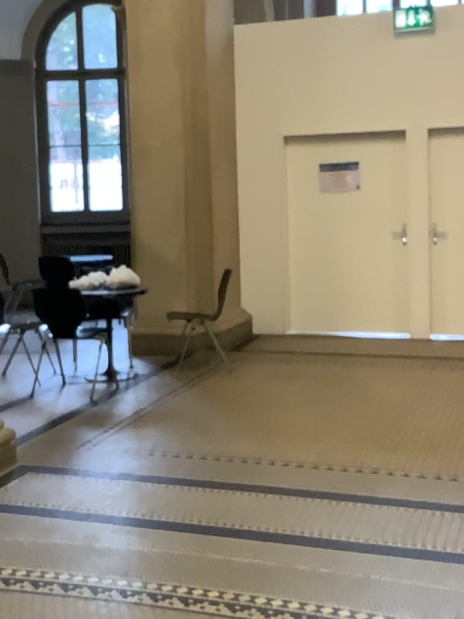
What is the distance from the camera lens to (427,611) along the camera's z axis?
3506mm

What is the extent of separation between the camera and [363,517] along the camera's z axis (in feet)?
14.6

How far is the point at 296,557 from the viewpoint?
402cm

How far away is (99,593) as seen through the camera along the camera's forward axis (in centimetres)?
369
